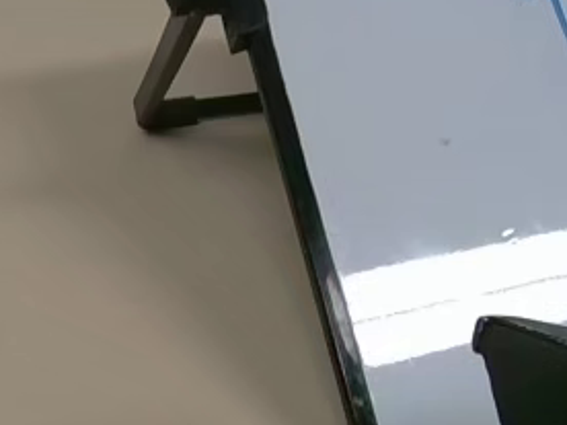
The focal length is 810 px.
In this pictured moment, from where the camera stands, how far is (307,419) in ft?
0.701

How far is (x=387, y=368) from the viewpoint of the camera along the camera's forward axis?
19.8cm

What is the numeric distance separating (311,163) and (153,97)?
0.102 meters

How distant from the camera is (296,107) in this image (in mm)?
216

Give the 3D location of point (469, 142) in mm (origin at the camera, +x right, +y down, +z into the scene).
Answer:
(47, -18, 224)

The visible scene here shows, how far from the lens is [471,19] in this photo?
239mm

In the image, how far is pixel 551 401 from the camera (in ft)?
0.301

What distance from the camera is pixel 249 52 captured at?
0.219 metres

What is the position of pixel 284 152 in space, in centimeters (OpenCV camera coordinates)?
(0.0, -1.5, 21.2)

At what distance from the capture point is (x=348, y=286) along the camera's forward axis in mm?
203

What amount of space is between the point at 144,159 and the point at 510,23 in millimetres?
136

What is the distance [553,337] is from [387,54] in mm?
146

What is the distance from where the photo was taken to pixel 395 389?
0.197 meters

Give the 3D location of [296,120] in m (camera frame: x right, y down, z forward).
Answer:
(0.003, -0.024, 0.215)

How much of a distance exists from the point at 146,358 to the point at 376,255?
70 millimetres

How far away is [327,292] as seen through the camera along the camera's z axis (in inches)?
7.94
